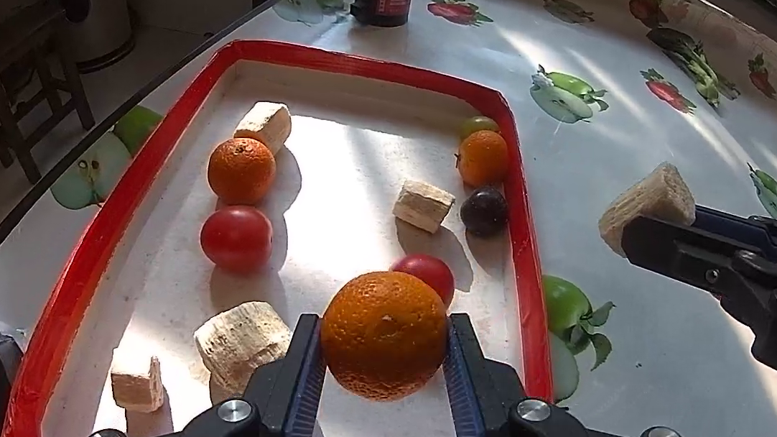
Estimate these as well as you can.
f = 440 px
Give your best guess for how wide the dark plum is. Reply in plain English.
My estimate is 3 cm.
Need the closer of the red-rimmed rectangular tray and the dark plum to the camera. Reply in plain English.
The red-rimmed rectangular tray is nearer the lens.
